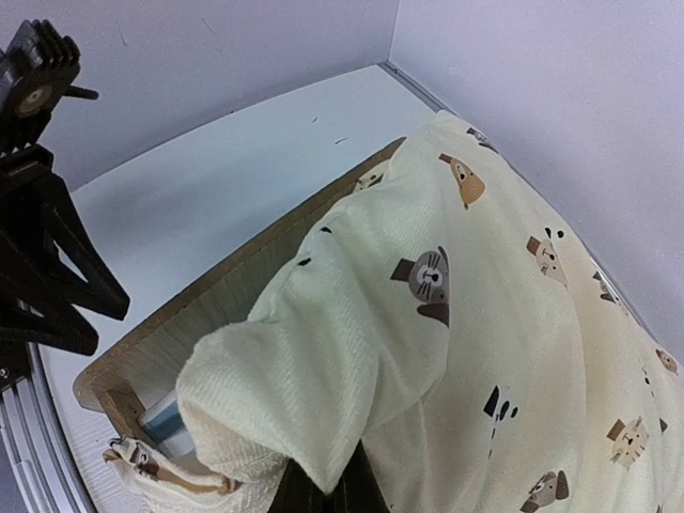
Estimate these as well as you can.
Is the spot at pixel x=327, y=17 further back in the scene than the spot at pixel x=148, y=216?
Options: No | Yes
Yes
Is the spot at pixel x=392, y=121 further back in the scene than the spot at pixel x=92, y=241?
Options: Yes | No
Yes
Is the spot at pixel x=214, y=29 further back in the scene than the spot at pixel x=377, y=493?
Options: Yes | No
Yes
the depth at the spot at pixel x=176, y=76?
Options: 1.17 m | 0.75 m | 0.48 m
0.48 m
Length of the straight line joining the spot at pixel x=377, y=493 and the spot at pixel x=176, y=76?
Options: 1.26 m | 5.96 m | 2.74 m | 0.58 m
0.58 m
